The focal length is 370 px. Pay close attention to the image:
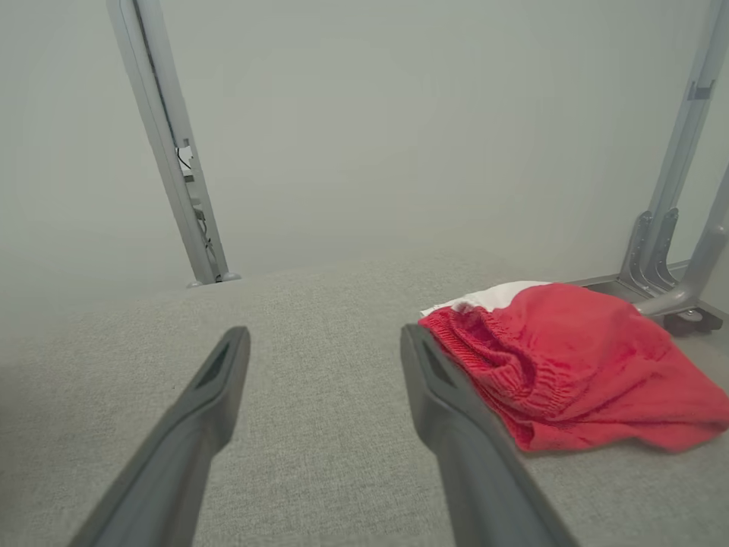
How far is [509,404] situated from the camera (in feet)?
0.71

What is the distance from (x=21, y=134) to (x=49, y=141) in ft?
0.14

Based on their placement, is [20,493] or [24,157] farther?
[24,157]

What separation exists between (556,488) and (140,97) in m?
0.71

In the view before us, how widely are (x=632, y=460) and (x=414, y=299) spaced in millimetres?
204

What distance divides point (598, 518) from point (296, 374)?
0.631 ft

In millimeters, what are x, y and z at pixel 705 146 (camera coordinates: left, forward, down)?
(-705, 851, -262)

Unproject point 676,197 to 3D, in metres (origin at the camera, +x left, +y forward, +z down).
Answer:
(-0.695, 0.913, -0.169)

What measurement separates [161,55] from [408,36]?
39.5 centimetres

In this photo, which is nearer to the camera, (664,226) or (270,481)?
(270,481)

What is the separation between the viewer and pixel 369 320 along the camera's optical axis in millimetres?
336

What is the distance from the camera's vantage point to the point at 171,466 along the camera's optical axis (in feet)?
0.19

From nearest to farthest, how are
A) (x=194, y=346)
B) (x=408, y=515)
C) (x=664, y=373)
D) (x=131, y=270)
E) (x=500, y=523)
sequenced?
(x=500, y=523) < (x=408, y=515) < (x=664, y=373) < (x=194, y=346) < (x=131, y=270)

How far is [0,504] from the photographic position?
0.18 meters

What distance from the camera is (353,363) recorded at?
0.28m

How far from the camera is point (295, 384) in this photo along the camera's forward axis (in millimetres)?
262

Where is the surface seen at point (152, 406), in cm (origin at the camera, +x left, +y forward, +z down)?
(15.1, 24.4, 9.4)

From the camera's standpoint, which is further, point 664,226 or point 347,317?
point 664,226

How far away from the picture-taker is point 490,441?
70mm

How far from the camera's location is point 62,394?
0.26 metres

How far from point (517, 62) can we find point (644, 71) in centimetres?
26.9

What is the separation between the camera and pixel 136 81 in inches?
22.33

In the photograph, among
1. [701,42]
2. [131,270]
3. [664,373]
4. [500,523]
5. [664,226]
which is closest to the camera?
[500,523]
